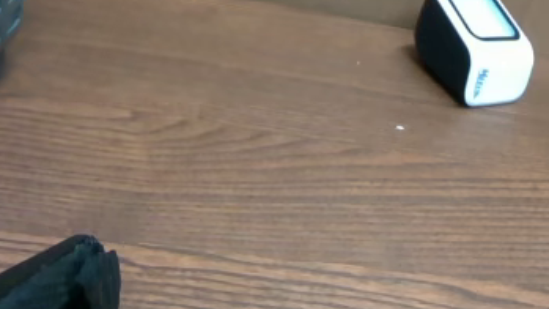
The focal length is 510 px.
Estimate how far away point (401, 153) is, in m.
0.42
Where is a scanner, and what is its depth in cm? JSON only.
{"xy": [474, 44], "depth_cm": 48.6}
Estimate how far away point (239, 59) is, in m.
0.48
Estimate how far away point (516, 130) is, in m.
0.50
